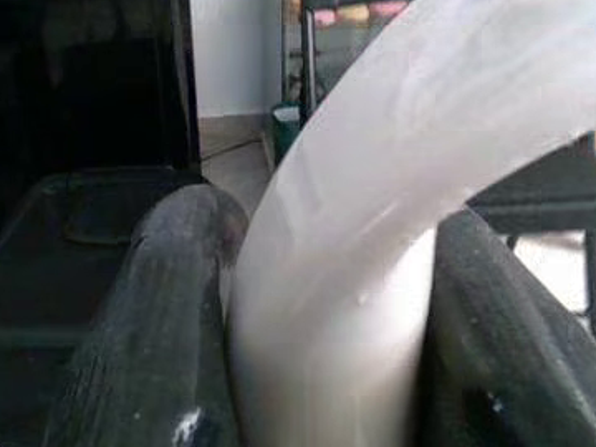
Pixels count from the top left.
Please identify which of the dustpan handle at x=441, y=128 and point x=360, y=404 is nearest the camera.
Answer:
Point x=360, y=404 is nearer the lens.
